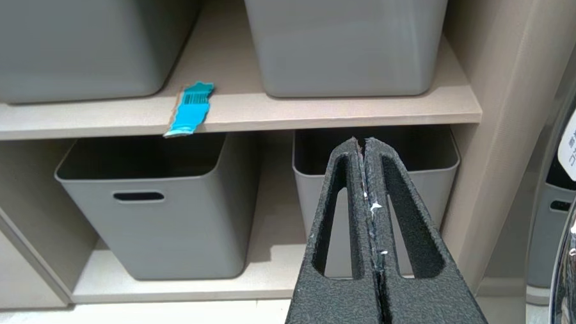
Question: Please verify whether the lens is less than 33 cm from pixel x=74, y=48.
Answer: no

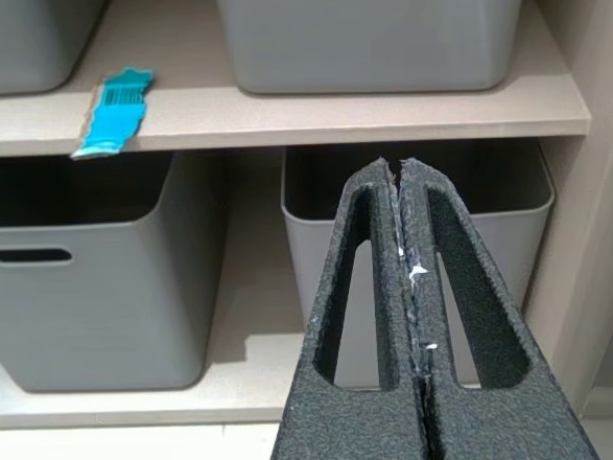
Question: Please verify whether the lens is less than 100 cm from the teal barcoded wrapper at x=118, y=110.
Answer: yes

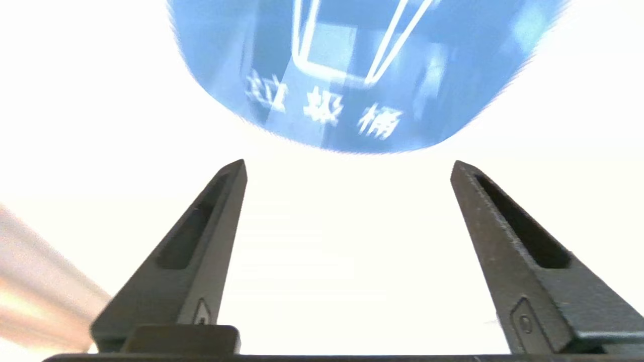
Question: Please verify whether the lens is less than 8 cm from pixel x=230, y=135.
Answer: no

